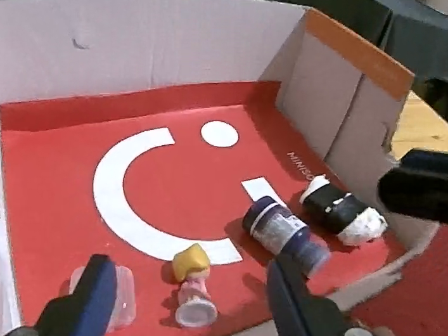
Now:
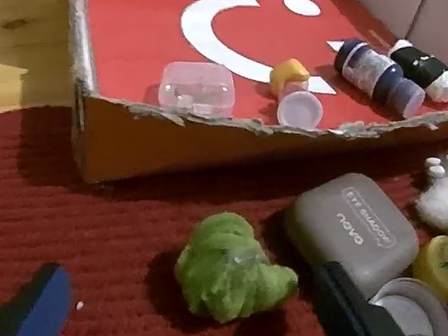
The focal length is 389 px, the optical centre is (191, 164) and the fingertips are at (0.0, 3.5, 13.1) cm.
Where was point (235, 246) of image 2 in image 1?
out of view
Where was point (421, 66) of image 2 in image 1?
[334, 211]
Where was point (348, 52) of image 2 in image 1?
[256, 214]
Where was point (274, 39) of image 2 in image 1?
[186, 192]
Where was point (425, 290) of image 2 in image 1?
out of view
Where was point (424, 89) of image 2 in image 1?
[335, 240]
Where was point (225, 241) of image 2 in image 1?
out of view
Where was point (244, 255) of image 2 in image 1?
out of view
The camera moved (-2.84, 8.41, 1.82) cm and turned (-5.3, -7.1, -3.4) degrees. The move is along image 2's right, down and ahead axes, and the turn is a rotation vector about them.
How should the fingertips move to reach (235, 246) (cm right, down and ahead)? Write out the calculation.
Match in image 1: out of view, so can't triangulate
Estimated depth ≈ 11.9 cm
Right of the camera = (x - centre x) × depth / focal length = (235 - 191) × 11.9 / 389 = 1.3 cm
Down from the camera = (y - centre y) × depth / focal length = (246 - 164) × 11.9 / 389 = 2.5 cm
Offset = (right, down, depth) - fingertips = (1.3, 2.5, 11.9) - (0.0, 3.5, 13.1) = (1.3, -1.0, -1.2) cm
Between the fingers? maybe
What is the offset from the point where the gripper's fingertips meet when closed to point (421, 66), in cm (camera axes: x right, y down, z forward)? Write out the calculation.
Match in image 1: (334, 211)
Lens distortion: too large to triangulate
Estimated depth ≈ 22.7 cm
Right of the camera ≈ 15.7 cm
Down from the camera ≈ -6.7 cm
Offset = (right, down, depth) - fingertips = (15.7, -6.7, 22.7) - (0.0, 3.5, 13.1) = (15.7, -10.2, 9.6) cm
Between the fingers? no
